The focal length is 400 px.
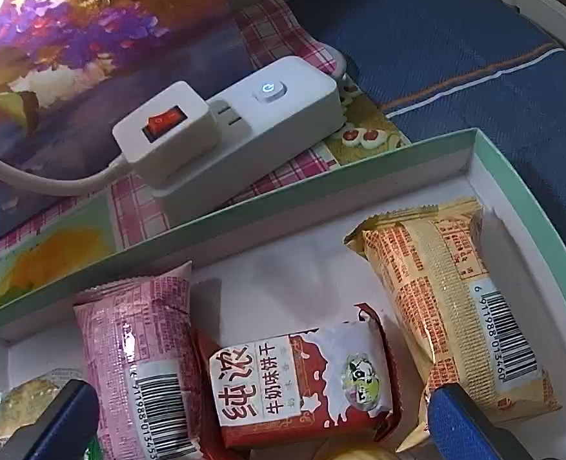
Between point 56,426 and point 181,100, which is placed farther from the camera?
point 181,100

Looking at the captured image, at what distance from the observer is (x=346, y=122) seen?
0.748 feet

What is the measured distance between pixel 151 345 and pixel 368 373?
81 millimetres

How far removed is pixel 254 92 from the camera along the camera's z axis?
0.684ft

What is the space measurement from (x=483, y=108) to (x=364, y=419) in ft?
0.644

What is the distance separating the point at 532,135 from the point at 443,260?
13.6 cm

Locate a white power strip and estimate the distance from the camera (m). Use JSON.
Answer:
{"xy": [253, 134], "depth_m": 0.195}

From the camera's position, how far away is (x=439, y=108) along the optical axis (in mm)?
223

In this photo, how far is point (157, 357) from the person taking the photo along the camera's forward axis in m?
0.137

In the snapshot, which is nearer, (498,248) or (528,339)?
(528,339)

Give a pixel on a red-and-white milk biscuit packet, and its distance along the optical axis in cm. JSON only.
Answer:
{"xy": [305, 386], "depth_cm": 13.2}

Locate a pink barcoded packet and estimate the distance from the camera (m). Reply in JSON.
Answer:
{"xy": [150, 380], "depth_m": 0.131}

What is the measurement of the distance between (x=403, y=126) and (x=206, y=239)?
13.0 cm

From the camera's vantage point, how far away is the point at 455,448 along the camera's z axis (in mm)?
83

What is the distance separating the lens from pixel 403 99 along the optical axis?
9.10 inches

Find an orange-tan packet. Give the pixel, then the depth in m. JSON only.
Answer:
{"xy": [454, 302], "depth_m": 0.125}

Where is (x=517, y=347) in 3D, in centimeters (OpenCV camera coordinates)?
(8.2, 3.9, 11.6)

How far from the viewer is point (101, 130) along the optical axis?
223 millimetres

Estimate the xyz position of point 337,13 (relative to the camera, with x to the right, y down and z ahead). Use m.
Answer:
(0.047, -0.180, 0.291)

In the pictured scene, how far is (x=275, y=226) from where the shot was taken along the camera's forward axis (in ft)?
0.611

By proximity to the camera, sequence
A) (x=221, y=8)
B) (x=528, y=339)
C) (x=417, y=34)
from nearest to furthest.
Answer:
1. (x=528, y=339)
2. (x=221, y=8)
3. (x=417, y=34)
